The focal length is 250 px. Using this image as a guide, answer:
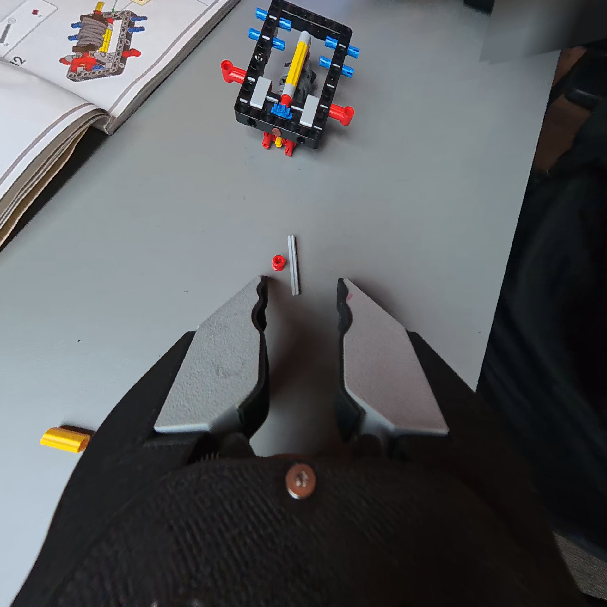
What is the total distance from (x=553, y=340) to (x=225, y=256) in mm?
256

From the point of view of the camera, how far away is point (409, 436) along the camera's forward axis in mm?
62

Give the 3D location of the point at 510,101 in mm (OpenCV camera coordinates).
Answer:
(193, -188, 237)

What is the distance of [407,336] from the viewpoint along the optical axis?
3.56 inches

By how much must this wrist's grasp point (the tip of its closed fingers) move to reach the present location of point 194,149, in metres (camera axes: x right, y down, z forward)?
(-0.073, -0.089, 0.019)

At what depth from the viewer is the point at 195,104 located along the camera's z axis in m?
0.181

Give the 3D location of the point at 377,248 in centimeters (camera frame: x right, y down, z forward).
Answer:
(5.1, -3.8, 17.5)

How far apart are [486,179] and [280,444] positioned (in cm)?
24.9

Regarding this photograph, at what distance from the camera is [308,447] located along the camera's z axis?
0.136 meters

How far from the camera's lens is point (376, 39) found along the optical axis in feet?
0.752

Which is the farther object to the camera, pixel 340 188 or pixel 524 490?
pixel 340 188

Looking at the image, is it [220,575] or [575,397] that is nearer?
[220,575]

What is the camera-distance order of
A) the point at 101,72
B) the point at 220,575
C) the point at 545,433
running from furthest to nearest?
the point at 545,433 > the point at 101,72 > the point at 220,575

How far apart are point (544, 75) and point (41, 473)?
494 millimetres

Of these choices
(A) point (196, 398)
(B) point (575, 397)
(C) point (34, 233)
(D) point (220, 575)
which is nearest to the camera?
(D) point (220, 575)

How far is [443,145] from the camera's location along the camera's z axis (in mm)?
209

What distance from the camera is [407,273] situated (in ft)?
0.568

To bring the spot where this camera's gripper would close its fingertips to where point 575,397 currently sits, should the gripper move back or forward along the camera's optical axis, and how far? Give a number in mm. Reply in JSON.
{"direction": "forward", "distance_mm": 38}

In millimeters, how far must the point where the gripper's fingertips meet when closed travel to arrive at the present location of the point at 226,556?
125

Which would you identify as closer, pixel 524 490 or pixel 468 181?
pixel 524 490

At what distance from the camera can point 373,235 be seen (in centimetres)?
17.7

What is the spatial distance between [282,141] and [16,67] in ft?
0.524

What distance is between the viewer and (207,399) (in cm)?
6.9

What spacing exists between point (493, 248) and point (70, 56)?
322 mm

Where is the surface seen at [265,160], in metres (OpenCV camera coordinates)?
(-0.026, -0.100, 0.178)

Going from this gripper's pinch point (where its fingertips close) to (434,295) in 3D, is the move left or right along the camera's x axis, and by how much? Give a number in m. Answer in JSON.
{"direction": "right", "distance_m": 0.089}

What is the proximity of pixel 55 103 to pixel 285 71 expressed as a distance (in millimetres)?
139
